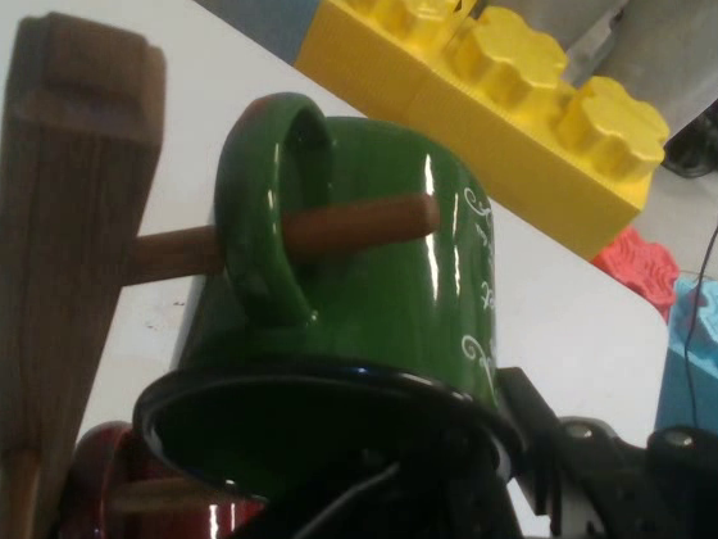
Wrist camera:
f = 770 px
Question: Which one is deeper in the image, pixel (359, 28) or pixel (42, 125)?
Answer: Pixel (359, 28).

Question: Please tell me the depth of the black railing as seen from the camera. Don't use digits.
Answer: Not visible.

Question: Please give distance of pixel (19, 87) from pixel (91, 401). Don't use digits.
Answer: Thirteen inches.

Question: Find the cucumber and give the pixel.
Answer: No cucumber visible.

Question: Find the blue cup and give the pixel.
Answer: Not in this picture.

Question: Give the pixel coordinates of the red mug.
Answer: (157, 516)

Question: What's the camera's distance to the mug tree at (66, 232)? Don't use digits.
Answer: Five inches.

